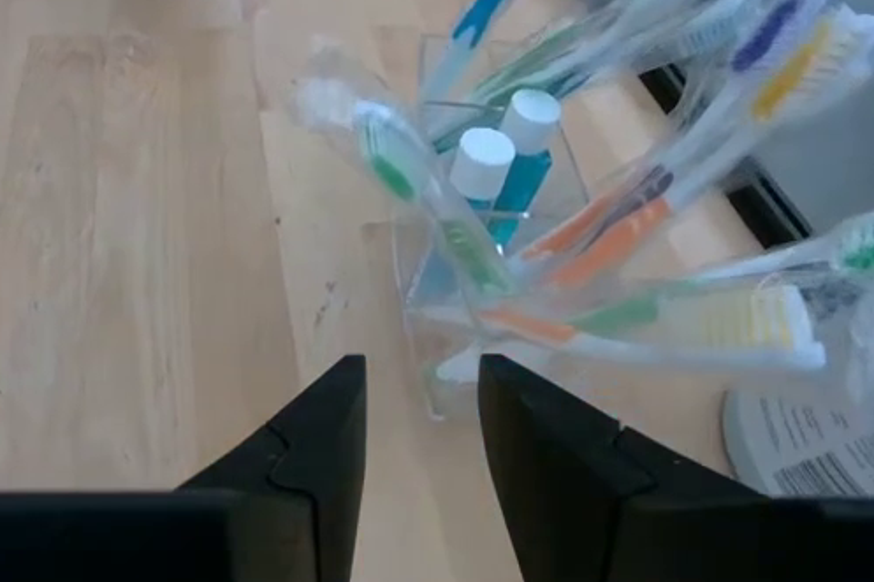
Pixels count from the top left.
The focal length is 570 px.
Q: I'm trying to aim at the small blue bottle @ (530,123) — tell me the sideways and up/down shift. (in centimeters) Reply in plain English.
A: Move the gripper 5.8cm to the right and 3.3cm up.
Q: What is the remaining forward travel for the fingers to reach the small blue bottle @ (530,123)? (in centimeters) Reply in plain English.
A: The small blue bottle @ (530,123) is 15.4cm ahead.
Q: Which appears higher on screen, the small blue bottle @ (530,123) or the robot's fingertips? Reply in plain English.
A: The small blue bottle @ (530,123) is higher in the picture.
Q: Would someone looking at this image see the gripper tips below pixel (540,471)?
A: No.
